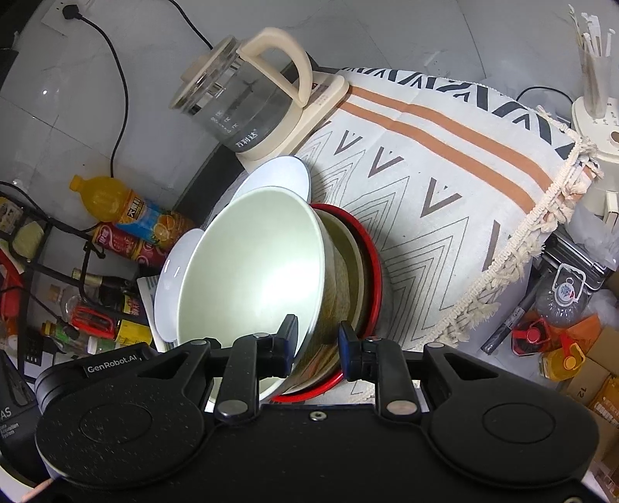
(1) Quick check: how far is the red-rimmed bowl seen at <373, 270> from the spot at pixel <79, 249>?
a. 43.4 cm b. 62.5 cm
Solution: b. 62.5 cm
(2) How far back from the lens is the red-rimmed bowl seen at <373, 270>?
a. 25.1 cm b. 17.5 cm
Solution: b. 17.5 cm
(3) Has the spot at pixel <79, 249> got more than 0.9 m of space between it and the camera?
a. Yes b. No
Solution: b. No
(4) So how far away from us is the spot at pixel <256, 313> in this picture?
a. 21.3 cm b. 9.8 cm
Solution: a. 21.3 cm
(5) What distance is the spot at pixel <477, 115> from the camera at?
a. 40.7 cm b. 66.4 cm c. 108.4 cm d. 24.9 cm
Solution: d. 24.9 cm
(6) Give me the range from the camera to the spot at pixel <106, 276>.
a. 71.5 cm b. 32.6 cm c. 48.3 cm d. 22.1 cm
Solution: c. 48.3 cm
